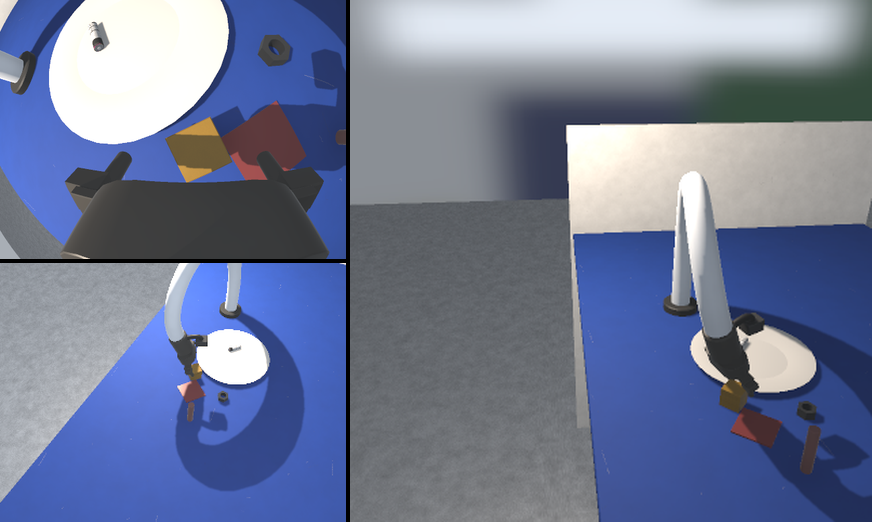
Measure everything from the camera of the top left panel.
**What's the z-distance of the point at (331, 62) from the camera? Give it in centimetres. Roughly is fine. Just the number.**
13

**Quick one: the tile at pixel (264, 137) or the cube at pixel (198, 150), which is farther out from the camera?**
tile

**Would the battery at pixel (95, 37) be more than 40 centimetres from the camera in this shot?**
No

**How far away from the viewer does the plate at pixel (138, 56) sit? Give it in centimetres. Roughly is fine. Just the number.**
17

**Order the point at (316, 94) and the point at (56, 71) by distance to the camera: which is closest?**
point at (316, 94)

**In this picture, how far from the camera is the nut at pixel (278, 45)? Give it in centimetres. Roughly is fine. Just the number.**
14

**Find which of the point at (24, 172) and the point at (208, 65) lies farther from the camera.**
point at (24, 172)

